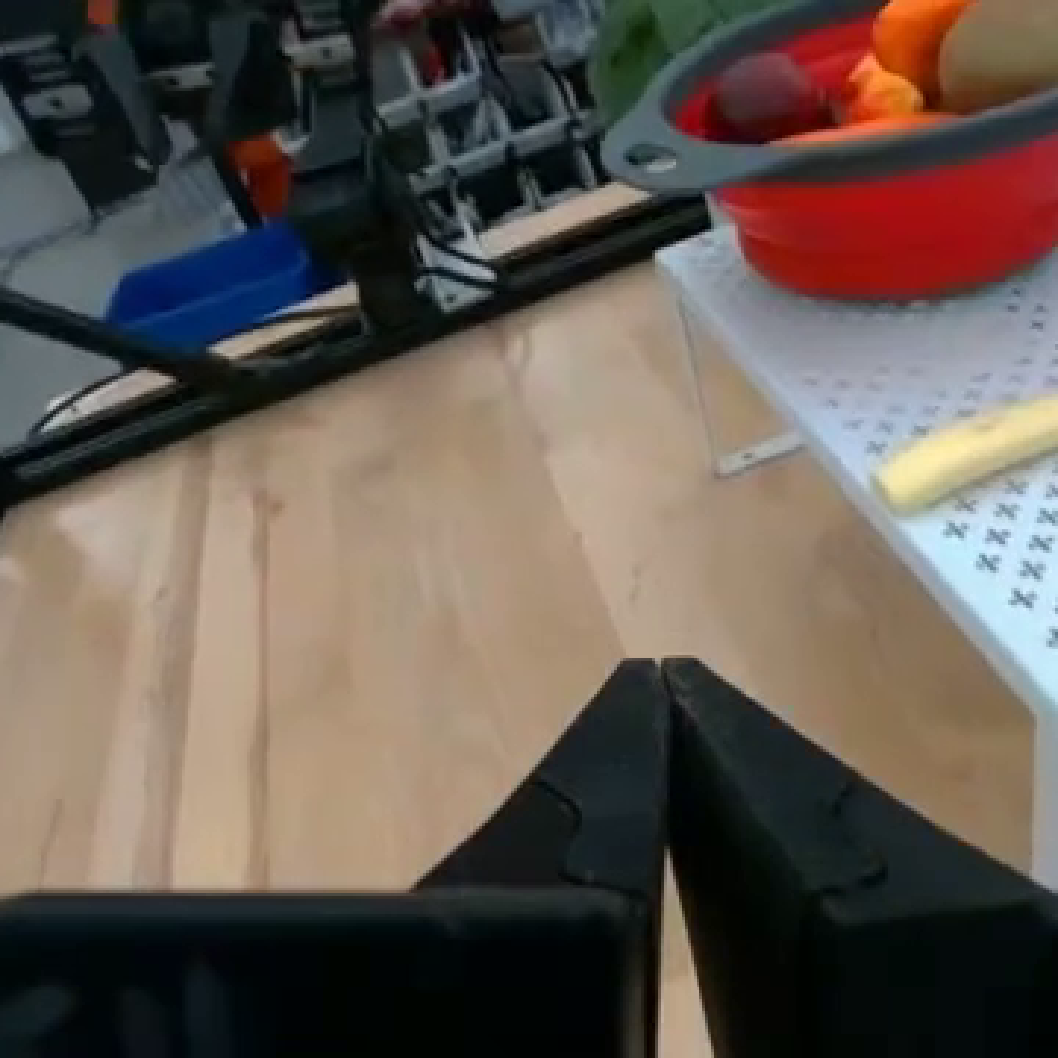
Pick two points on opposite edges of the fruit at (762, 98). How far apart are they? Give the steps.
Real size ≈ 4.6 cm
Opposite edges: (712, 98), (824, 98)
Size in pixels = 824 - 712 = 112 px
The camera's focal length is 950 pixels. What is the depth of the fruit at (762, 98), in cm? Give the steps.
Depth = focal length * real size / size in pixels = 950 * 4.6 / 112 = 39.0 cm
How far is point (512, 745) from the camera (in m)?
0.437
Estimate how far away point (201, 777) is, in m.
0.477
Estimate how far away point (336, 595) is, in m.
0.557
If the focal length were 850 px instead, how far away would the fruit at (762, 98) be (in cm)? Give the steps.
Depth = focal length * real size / size in pixels = 850 * 4.6 / 112 = 34.9 cm
